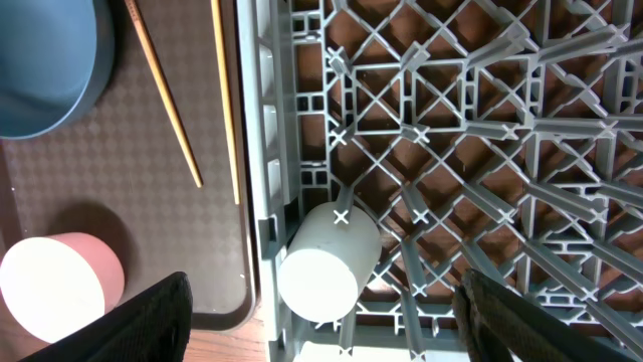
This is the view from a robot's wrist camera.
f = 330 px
Q1. Suppose something hits the cup on the side opposite the rack lattice. Does the cup move left or right in the image?
A1. right

Q2. Which half of the photo could be discarded by mistake without losing the rack lattice, right or left?
A2. left

Q3. In a y-up frame laid over the photo, is the y component of the offset vector from the cup toward the rack lattice negative or positive?
A3. positive

